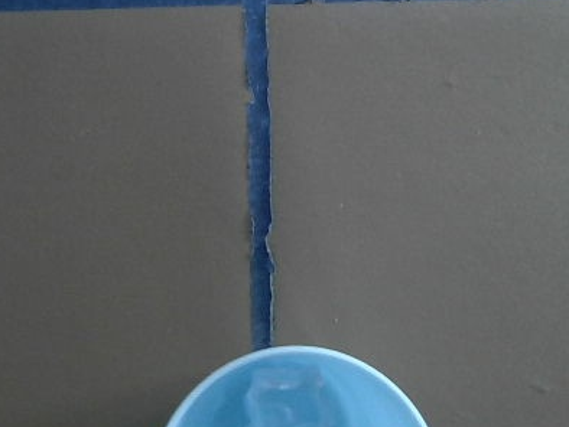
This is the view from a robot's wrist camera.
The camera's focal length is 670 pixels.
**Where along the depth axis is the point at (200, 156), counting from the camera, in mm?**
267 millimeters

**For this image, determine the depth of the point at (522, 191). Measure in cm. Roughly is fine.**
27 centimeters

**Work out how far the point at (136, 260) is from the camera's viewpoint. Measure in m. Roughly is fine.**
0.26 meters

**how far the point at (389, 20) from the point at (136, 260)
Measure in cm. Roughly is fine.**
14 centimeters

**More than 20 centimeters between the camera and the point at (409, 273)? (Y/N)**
Y

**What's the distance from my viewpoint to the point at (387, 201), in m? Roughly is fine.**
0.27 meters

